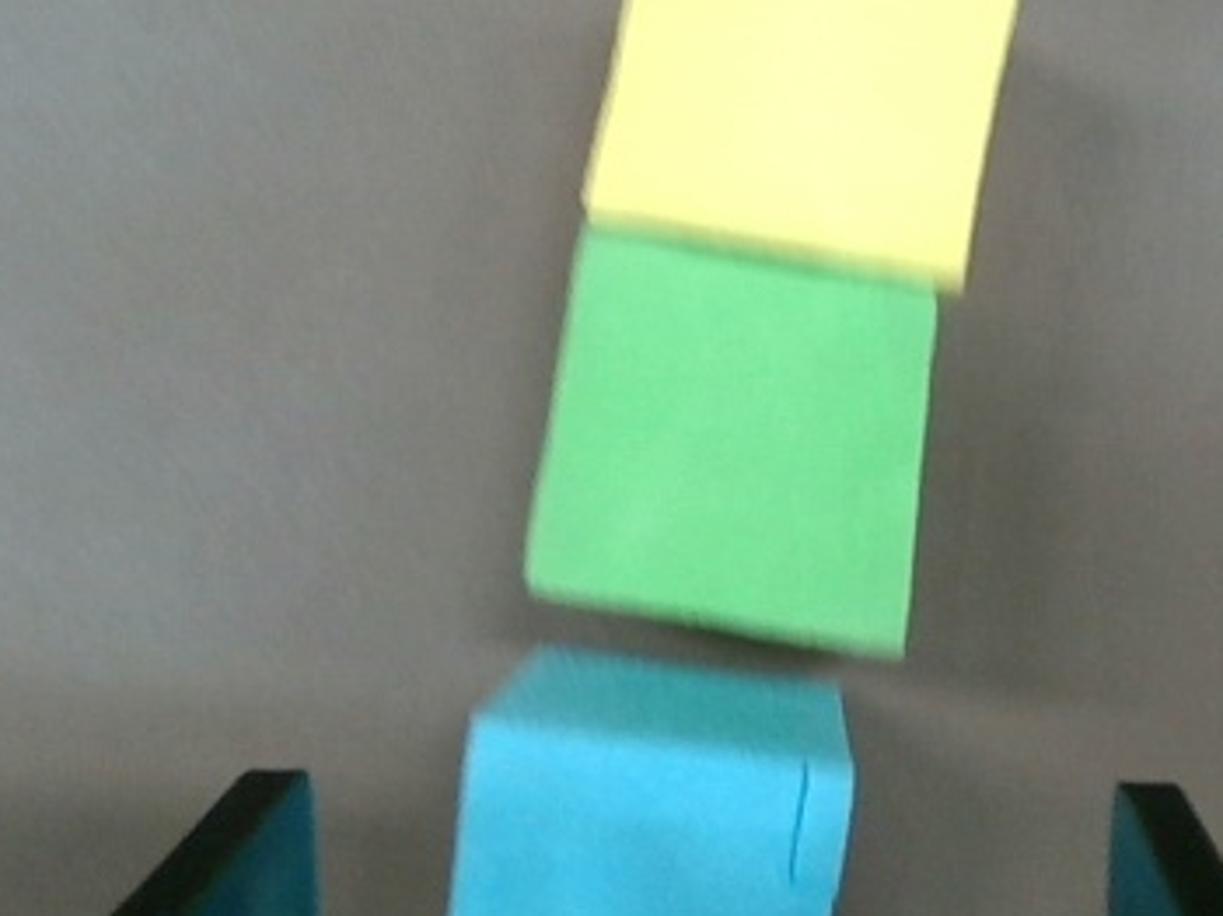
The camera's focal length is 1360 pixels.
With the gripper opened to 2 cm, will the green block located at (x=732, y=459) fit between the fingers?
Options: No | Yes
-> No
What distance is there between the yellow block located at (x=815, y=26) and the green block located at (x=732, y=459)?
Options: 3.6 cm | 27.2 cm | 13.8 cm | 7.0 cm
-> 7.0 cm
